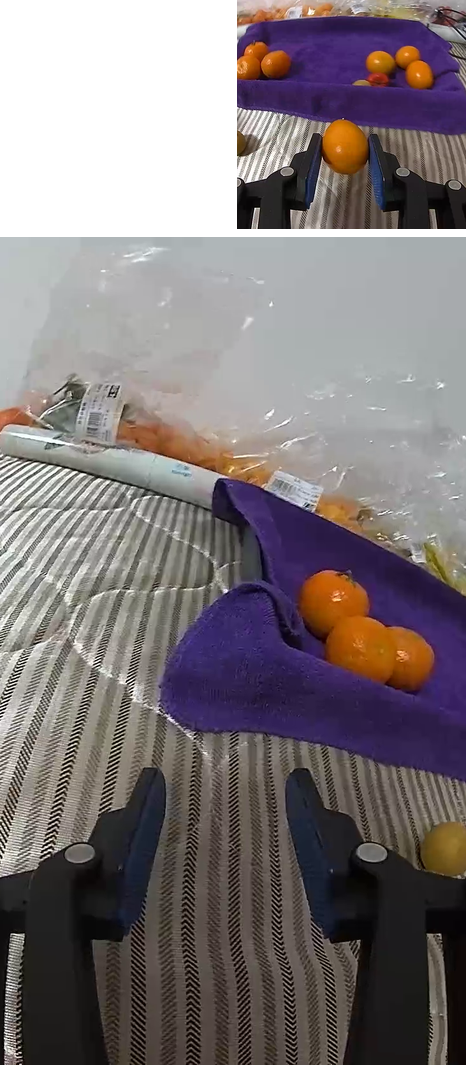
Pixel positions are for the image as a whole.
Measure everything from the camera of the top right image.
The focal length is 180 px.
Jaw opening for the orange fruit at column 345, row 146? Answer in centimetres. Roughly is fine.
3 centimetres.
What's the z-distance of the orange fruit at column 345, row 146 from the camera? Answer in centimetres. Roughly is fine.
10 centimetres.
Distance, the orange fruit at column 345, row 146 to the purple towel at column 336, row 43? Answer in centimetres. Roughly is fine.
23 centimetres.
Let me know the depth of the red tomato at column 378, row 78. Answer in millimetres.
185 millimetres.
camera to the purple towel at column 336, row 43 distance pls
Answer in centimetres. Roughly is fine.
29 centimetres.
